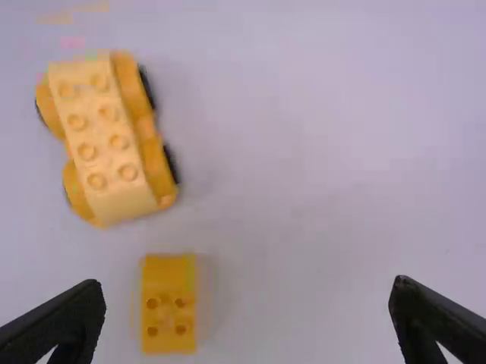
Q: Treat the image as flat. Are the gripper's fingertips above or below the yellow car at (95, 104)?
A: below
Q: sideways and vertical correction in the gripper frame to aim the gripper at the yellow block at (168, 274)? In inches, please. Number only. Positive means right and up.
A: -1.8, -1.9
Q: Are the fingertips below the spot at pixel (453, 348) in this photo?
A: no
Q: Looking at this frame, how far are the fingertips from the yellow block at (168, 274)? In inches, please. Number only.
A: 3.6
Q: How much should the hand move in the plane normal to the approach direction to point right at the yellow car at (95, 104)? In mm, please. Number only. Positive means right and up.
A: -76, 44
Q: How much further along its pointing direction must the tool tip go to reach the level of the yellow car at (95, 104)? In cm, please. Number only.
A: 8.2
